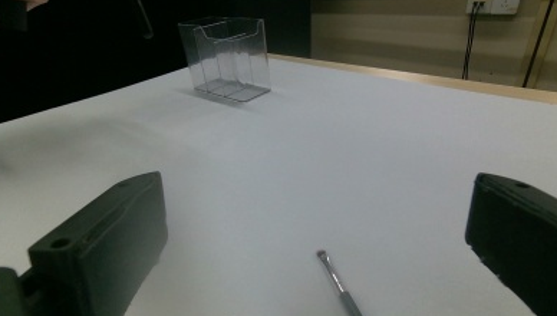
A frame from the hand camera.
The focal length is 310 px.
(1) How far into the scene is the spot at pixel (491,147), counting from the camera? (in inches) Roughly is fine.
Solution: 11 inches.
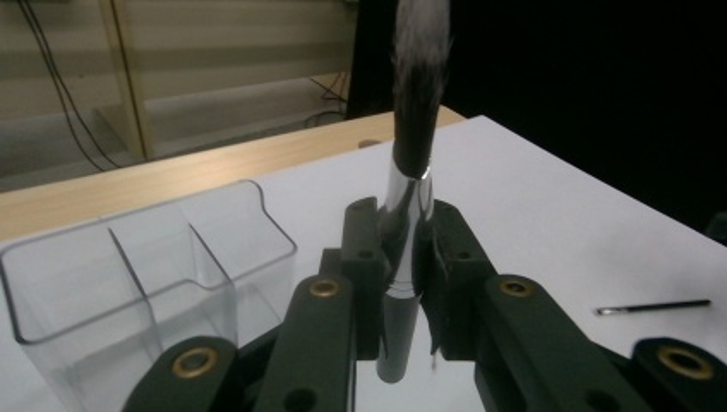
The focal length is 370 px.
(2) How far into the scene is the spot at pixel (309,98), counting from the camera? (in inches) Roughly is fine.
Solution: 84 inches.
